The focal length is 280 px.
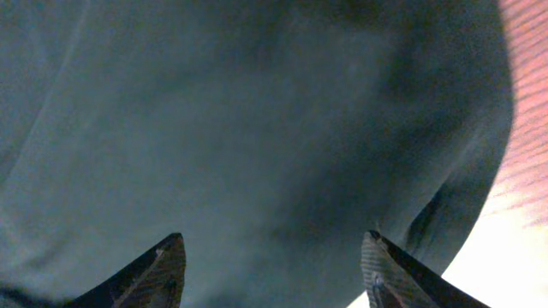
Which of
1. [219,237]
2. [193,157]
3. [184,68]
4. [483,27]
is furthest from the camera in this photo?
[219,237]

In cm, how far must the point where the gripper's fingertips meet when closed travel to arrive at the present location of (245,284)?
14.4

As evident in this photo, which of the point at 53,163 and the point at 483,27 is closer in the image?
the point at 483,27

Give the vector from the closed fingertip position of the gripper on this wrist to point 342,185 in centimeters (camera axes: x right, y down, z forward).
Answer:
(4.2, -1.6, 7.0)

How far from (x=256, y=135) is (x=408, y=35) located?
0.093 m

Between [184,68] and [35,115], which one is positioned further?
[35,115]

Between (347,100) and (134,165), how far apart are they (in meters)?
0.152

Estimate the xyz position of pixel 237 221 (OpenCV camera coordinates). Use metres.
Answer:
(-0.024, 0.048, 0.197)

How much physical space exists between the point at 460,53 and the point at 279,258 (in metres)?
0.165

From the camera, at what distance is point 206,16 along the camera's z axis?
0.471 ft

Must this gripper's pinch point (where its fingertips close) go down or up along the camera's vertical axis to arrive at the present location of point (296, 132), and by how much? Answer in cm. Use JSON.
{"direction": "up", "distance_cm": 4.7}

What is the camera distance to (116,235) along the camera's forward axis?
9.17 inches

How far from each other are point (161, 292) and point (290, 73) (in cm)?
11.3

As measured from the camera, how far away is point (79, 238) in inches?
9.67

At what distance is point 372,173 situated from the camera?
156 millimetres

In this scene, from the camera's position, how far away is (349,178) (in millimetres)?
161

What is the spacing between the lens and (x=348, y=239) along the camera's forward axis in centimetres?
17.9

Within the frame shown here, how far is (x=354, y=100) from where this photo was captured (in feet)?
0.472

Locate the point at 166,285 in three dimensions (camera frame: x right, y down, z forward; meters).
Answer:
(-0.031, 0.039, 0.081)

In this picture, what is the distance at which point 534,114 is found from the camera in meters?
0.127

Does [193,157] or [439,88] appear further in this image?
[193,157]

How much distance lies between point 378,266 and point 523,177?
0.118m

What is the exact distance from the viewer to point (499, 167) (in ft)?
0.459

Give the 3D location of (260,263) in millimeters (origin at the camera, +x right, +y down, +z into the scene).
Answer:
(-8, 83, 208)

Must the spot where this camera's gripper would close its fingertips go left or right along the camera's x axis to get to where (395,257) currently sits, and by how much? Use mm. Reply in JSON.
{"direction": "right", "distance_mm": 33}

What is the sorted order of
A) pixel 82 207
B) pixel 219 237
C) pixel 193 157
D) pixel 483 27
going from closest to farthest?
1. pixel 483 27
2. pixel 193 157
3. pixel 219 237
4. pixel 82 207

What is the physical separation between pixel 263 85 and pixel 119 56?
0.090 meters
